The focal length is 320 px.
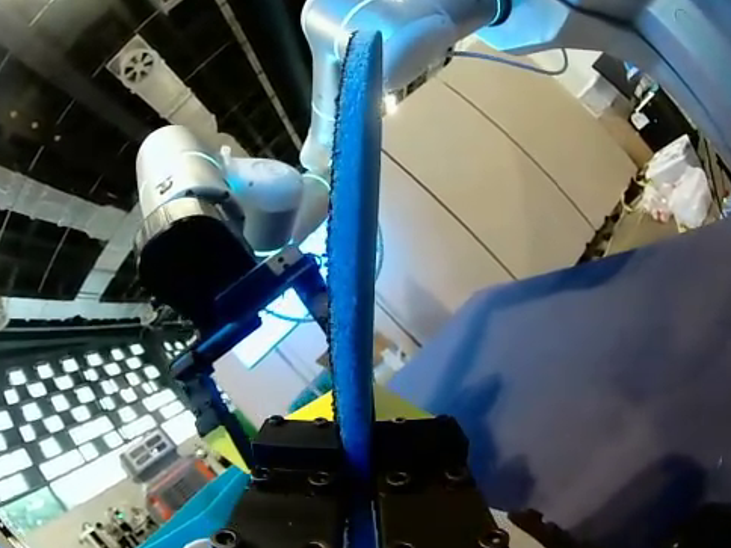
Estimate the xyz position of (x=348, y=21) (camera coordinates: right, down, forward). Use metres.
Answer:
(-0.021, -0.324, 0.317)

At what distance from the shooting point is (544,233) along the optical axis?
2078 mm

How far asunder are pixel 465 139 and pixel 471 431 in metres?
2.228

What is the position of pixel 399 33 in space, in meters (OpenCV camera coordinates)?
(0.043, -0.291, 0.306)

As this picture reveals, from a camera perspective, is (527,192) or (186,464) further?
(186,464)

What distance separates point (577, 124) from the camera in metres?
2.047

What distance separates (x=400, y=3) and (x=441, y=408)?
1.958 feet

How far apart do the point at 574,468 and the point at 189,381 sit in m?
0.286

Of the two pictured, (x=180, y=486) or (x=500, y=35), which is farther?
(x=180, y=486)

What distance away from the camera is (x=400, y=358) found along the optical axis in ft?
6.046

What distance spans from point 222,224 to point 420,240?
2019 mm

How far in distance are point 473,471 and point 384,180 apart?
6.799 ft

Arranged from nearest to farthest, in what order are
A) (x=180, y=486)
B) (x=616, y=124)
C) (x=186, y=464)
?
(x=616, y=124)
(x=180, y=486)
(x=186, y=464)

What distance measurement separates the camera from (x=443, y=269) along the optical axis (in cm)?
211.6

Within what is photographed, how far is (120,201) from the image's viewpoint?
16.000 ft

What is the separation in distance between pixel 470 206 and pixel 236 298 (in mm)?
2147

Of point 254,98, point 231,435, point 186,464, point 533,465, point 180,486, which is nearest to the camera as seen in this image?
point 231,435

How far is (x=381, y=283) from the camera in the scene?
2.139 meters

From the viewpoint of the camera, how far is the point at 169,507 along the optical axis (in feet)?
6.186

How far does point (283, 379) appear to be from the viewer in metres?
2.215

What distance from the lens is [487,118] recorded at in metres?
2.116

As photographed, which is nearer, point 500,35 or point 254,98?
point 500,35

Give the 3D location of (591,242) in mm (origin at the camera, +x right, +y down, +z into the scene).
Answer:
(1772, -234, 2044)
